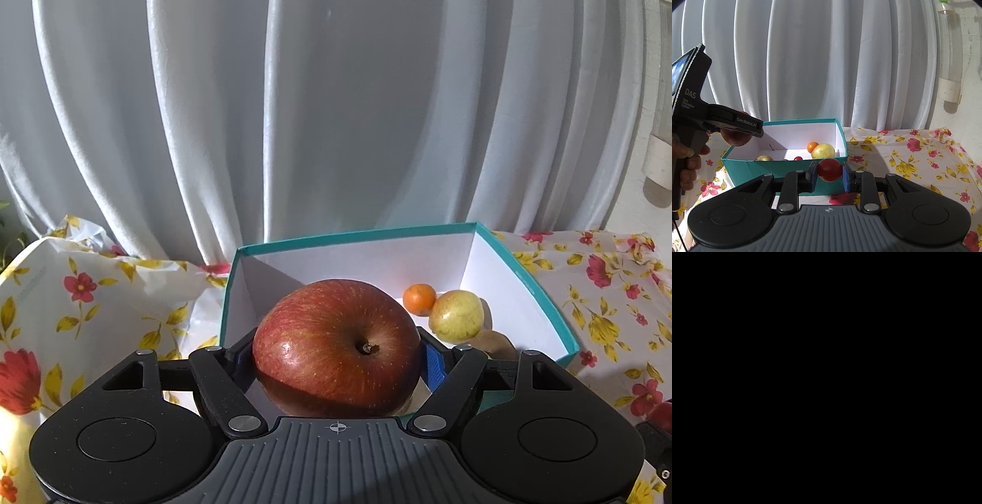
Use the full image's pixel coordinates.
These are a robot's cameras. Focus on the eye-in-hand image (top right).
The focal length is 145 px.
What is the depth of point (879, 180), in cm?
9.1
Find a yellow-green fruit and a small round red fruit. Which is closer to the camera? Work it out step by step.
Yellow-green fruit: pixel (823, 151), depth ≈ 39.5 cm
Small round red fruit: pixel (829, 169), depth ≈ 12.7 cm
Depths: 12.7 < 39.5
Closer to the camera: small round red fruit
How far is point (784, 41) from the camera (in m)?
0.416
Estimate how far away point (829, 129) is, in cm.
46.4
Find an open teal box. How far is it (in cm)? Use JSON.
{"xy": [788, 166], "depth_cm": 26.7}
